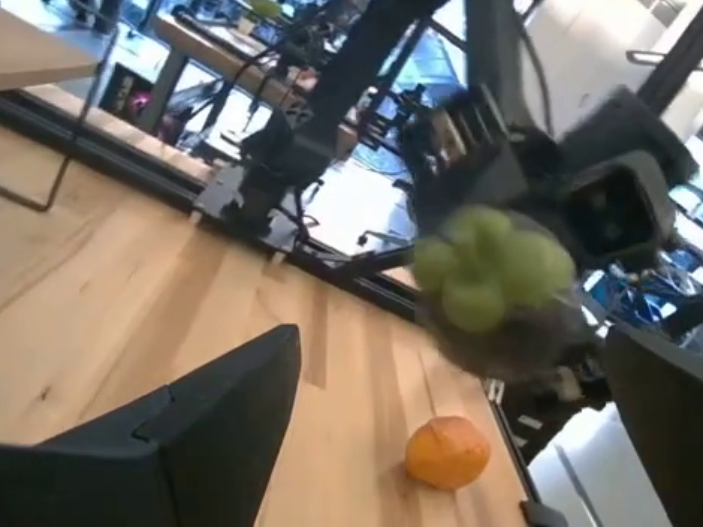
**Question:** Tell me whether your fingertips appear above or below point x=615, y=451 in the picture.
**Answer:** above

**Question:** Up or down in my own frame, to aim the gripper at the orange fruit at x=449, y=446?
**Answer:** down

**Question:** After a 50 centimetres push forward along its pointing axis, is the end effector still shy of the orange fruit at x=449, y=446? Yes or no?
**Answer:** no

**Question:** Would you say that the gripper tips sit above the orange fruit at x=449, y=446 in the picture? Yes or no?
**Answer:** yes

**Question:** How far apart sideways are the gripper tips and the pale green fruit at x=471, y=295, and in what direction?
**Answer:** 0.9 centimetres to the right

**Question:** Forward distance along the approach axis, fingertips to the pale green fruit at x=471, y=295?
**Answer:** approx. 6.6 centimetres

